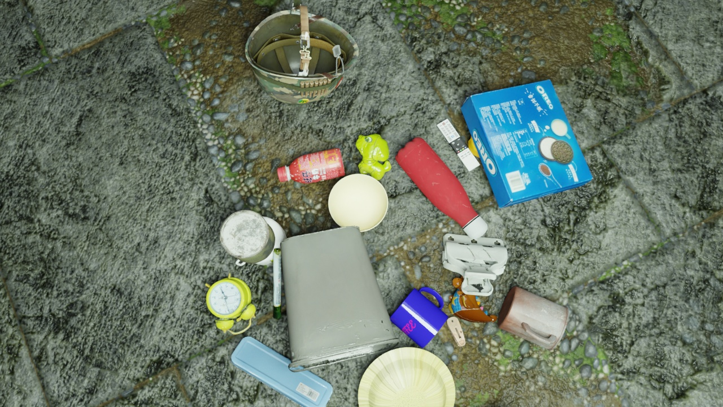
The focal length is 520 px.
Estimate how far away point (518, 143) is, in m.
1.043
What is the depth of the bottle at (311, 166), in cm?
108.8
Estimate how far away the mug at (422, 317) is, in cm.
101.0
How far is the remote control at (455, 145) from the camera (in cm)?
111.5
